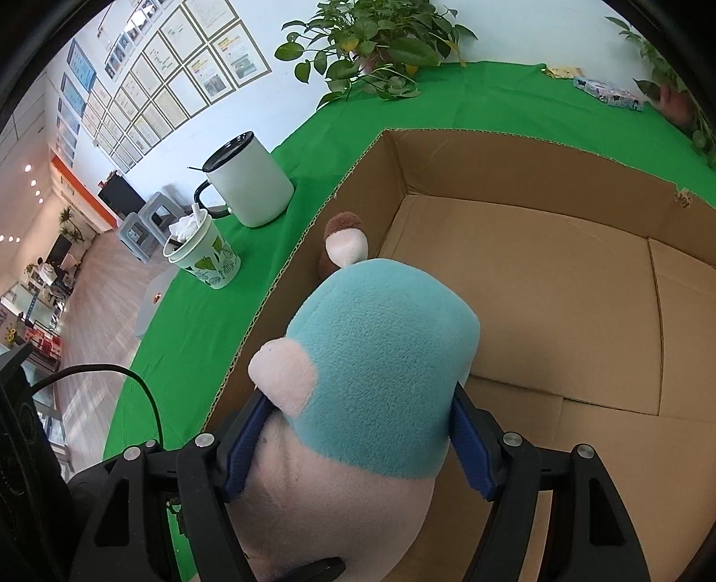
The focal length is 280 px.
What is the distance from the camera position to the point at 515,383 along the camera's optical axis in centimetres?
13.9

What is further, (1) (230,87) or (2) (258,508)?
(1) (230,87)

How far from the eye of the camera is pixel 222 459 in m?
0.064

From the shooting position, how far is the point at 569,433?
111 mm

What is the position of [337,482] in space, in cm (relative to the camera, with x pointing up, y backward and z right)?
(-5.7, -7.6, -0.7)

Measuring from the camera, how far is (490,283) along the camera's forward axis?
176 millimetres

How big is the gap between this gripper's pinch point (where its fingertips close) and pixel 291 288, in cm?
7.0

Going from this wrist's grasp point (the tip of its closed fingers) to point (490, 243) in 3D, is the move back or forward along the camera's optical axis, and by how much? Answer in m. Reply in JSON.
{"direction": "forward", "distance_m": 0.064}

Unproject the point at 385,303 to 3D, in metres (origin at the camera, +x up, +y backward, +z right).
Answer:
(0.001, -0.098, 0.010)

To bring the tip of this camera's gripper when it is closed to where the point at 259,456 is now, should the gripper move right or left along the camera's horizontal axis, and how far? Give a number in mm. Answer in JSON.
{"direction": "left", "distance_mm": 34}

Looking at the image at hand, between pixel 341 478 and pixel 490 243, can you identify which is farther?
pixel 490 243

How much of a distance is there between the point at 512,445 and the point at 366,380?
52mm

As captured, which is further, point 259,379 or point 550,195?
point 550,195

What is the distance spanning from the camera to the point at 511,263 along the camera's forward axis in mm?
178

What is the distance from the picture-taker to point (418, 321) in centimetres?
9.8

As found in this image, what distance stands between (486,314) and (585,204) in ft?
0.478

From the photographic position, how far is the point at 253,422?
0.263 feet

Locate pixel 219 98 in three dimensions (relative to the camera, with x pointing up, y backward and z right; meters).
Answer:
(1.313, -1.192, -0.878)

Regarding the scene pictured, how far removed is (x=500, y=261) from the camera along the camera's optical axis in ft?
0.598

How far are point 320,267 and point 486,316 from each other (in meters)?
0.112

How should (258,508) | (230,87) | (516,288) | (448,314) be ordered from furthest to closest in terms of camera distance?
(230,87), (516,288), (448,314), (258,508)

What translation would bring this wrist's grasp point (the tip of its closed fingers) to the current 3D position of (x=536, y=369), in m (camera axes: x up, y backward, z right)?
(-0.001, -0.007, 0.105)

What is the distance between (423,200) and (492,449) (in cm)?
22.7

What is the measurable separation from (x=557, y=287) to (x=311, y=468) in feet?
0.604

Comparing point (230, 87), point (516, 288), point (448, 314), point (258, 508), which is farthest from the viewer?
point (230, 87)

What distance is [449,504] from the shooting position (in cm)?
12.3

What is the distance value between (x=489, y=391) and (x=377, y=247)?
143 mm
